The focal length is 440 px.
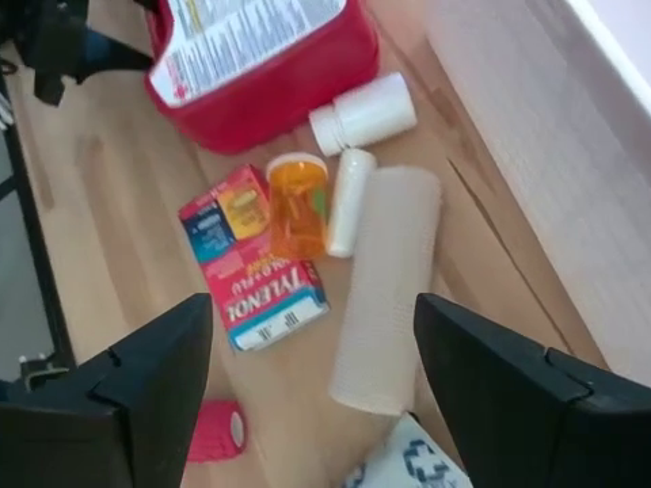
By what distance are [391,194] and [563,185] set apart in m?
0.10

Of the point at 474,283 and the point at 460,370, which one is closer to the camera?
the point at 460,370

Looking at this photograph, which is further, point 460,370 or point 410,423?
point 410,423

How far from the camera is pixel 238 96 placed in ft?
0.97

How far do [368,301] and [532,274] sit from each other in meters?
0.10

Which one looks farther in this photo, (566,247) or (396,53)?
(396,53)

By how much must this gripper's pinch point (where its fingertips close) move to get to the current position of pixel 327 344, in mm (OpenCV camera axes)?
(1, 54, 211)

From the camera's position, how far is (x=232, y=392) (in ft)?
1.10

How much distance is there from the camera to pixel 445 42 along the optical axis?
30.0 cm

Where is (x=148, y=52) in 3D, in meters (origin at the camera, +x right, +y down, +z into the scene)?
(-0.171, -0.186, 0.412)

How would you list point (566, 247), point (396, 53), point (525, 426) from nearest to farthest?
1. point (525, 426)
2. point (566, 247)
3. point (396, 53)

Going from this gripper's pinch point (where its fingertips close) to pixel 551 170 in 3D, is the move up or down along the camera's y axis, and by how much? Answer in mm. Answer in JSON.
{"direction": "up", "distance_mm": 53}

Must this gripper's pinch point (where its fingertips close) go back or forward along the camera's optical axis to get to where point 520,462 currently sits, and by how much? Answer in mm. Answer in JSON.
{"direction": "back", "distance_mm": 37}

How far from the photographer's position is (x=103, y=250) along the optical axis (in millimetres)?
392

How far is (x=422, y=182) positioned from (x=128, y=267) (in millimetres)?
263

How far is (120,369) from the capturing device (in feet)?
0.21

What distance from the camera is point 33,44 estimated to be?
28.2 centimetres

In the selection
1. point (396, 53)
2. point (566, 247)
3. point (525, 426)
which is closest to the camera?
point (525, 426)

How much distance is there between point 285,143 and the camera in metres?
0.36

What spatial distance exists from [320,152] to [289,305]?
12.2 centimetres

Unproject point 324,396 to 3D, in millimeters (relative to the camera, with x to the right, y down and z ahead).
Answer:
(-1, 108, 315)

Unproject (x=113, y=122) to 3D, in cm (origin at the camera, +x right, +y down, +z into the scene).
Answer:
(-20.7, -11.9, 41.3)

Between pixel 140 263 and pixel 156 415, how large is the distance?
341 mm

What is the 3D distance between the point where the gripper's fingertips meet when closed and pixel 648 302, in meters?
0.14

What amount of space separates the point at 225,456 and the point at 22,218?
330mm

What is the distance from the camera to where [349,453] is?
302 mm

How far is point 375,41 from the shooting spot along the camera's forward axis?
31.2cm
